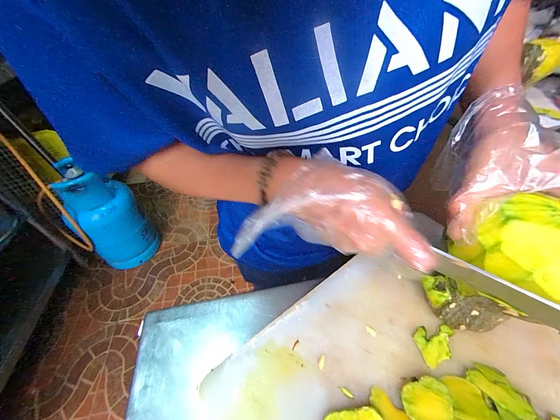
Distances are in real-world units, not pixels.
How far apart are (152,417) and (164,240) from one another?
122.7 cm

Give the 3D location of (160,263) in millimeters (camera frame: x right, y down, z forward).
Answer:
(-620, 275, 1232)

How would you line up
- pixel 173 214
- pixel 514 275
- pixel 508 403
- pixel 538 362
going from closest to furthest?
pixel 514 275, pixel 508 403, pixel 538 362, pixel 173 214

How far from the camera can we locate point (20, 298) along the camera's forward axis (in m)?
0.811

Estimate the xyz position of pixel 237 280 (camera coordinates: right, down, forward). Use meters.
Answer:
(-0.209, 0.346, 1.167)

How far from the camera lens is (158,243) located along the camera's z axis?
4.246 feet

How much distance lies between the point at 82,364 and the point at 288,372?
110.1 centimetres

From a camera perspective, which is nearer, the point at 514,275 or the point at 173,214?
the point at 514,275

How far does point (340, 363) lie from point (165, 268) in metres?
1.178

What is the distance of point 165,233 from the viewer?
136.0cm

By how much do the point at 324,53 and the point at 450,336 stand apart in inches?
11.33

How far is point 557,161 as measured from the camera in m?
0.174

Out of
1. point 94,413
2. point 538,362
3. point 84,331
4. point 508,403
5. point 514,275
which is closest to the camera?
point 514,275

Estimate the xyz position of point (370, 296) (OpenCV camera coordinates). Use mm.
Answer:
(106, 101, 279)

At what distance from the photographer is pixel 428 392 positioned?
20.4cm

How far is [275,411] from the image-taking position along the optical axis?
0.210 metres

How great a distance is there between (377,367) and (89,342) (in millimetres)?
1150

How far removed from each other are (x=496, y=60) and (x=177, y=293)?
4.069 feet

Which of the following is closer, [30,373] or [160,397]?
[160,397]

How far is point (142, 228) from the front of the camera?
1.202 m

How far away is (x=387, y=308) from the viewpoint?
268 mm

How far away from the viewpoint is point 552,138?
0.604ft
